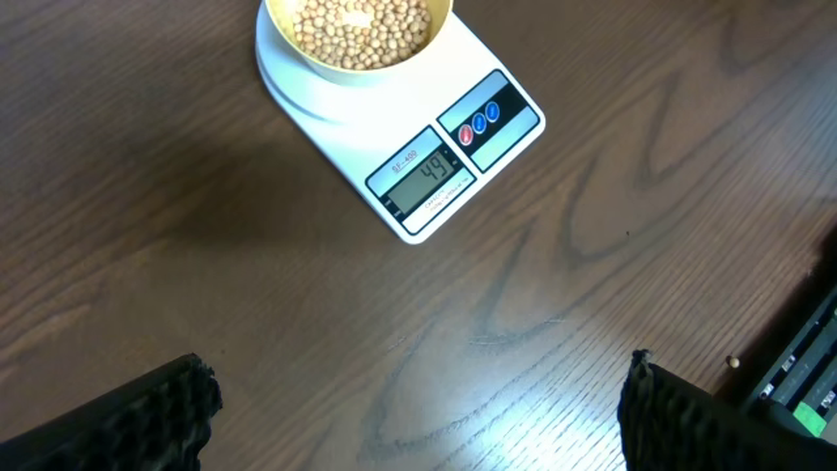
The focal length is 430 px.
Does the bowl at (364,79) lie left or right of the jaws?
Easy: left.

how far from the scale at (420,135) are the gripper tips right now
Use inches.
Something like 9.9 in.

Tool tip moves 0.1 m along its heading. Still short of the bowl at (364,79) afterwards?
Yes

